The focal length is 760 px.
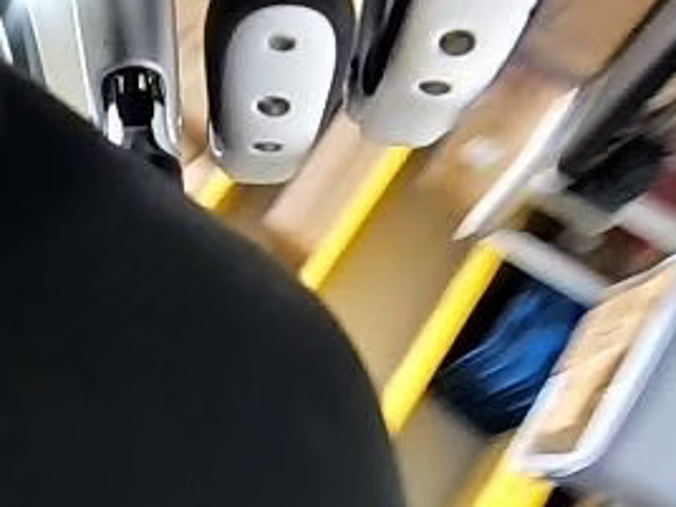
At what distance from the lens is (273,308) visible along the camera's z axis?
6.4 centimetres

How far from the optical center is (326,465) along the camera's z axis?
60mm

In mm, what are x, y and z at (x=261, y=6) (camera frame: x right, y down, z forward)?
(-9, -28, 86)

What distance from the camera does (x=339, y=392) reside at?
0.065 m

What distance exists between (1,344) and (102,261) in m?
0.010

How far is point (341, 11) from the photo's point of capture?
0.091 meters

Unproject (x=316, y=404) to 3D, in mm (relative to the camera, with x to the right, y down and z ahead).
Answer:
(-2, 12, 62)

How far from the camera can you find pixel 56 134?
5.8 cm

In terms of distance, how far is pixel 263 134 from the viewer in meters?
0.108

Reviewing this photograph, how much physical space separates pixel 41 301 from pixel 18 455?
11 millimetres

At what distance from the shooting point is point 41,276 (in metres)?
0.053

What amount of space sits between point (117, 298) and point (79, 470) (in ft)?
0.042

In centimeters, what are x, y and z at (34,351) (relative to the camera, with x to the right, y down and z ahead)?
(-2.1, 0.7, 5.1)

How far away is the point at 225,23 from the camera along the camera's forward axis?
0.089 m

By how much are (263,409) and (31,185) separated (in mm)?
25

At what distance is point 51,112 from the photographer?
58 mm
